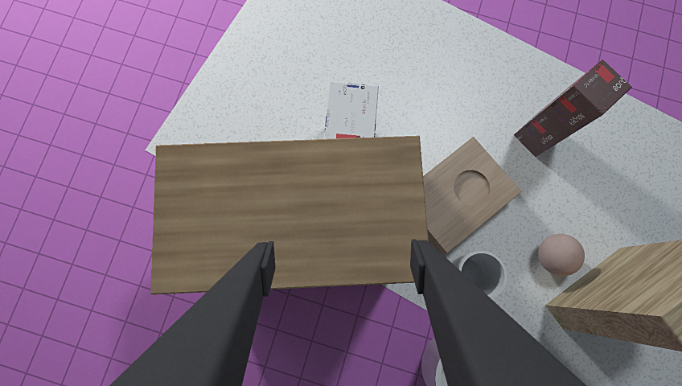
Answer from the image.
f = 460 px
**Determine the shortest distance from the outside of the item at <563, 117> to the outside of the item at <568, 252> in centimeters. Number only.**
8.8

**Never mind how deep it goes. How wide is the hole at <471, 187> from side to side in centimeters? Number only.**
3.8

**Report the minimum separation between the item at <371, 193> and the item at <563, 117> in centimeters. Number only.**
16.4

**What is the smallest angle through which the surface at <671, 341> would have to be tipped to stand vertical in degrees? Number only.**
0

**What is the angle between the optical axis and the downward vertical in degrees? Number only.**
11

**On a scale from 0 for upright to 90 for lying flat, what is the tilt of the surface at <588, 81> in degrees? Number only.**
90

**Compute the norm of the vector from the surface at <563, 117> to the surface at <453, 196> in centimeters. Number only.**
12.4

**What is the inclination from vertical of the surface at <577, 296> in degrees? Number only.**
0

